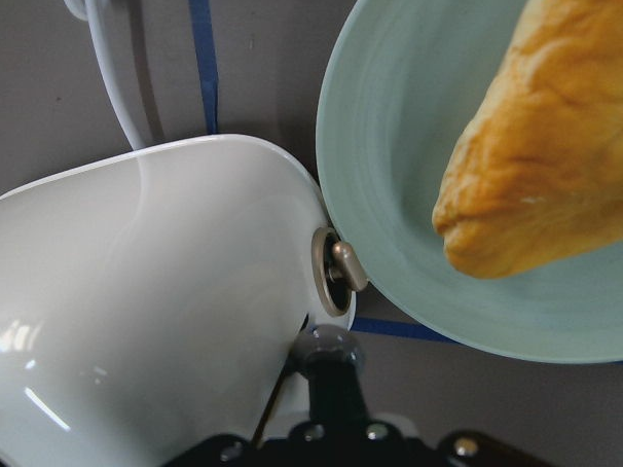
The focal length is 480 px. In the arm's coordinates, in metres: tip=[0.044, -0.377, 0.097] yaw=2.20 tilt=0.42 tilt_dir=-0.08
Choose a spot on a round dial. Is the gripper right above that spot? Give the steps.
Round dial: at (336, 273)
Where the gripper would land: (366, 281)
Error right in the picture ≈ -0.010 m
Error up in the picture ≈ 0.016 m
Picture right, in the arm's axes = (cos(yaw), sin(yaw)) = (cos(2.20), sin(2.20)) = (-0.589, 0.808)
Picture up, in the arm's axes = (-sin(yaw), cos(yaw)) = (-0.808, -0.589)
Move = error right · picture right + error up · picture up = -0.010 · (-0.589, 0.808) + 0.016 · (-0.808, -0.589) = (-0.007, -0.018) m
Target = tip + move = (0.044, -0.377) + (-0.007, -0.018) = (0.037, -0.395) m
Length of the move = √((-0.007)² + (-0.018)²) = 0.019 m
Lined up (within 0.02 m)? 0.019 < 0.02, so yes
